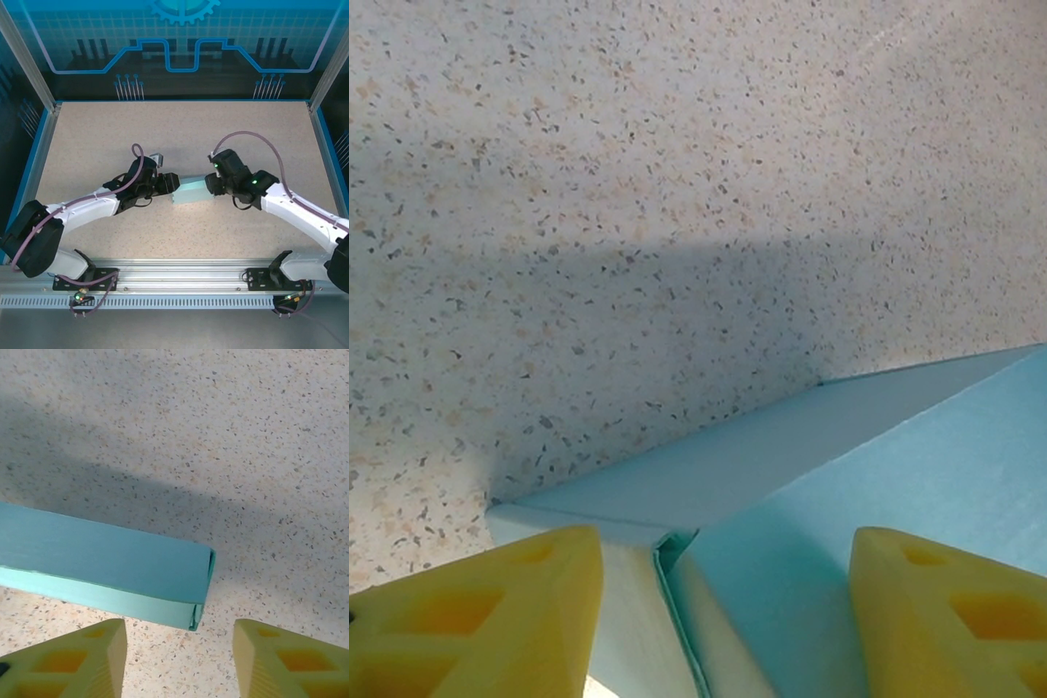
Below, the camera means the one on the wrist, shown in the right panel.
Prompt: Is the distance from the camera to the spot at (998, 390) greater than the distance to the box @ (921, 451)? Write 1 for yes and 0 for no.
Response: 1

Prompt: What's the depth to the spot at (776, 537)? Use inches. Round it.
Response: About 4 inches from the camera.

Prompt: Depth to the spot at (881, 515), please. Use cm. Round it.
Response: Its depth is about 10 centimeters.

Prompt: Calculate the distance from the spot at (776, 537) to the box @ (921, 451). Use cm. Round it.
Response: About 4 centimeters, straight-line.

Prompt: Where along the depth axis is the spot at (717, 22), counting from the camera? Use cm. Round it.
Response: Somewhere near 26 centimeters.

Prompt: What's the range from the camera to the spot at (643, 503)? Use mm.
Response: 118 millimeters.

